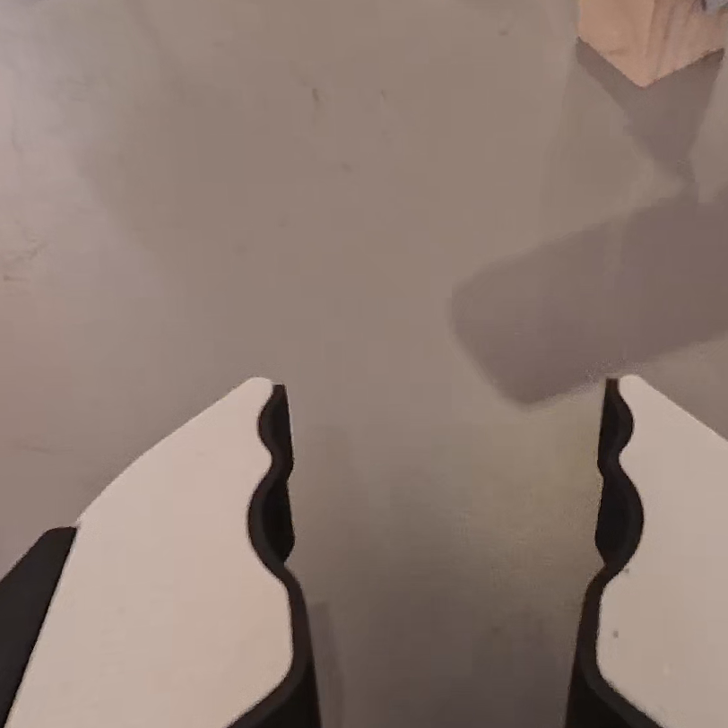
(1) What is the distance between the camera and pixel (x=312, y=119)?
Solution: 281 millimetres.
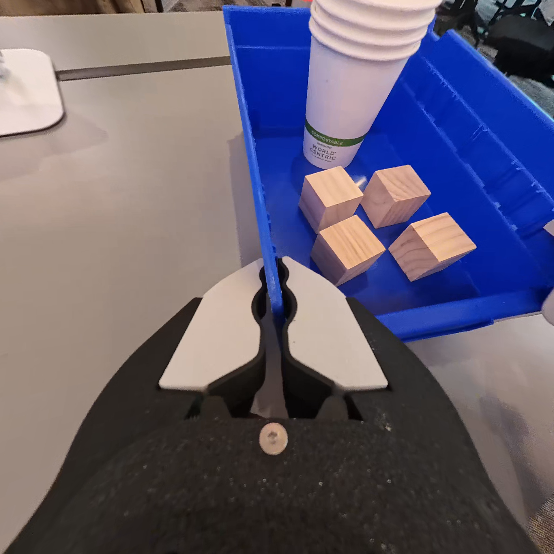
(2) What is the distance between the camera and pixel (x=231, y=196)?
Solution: 244 millimetres.
